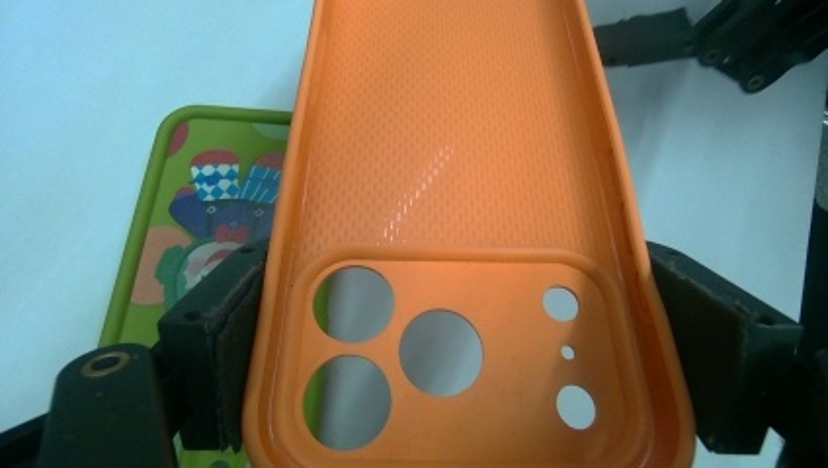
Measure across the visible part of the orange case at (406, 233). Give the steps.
True span ≈ 6.9 cm
Opposite edges: (274, 233), (641, 233)
Span in the image = 641 − 274 = 367 px
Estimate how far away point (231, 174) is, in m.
0.171
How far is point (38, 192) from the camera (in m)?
0.172
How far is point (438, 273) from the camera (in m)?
0.082
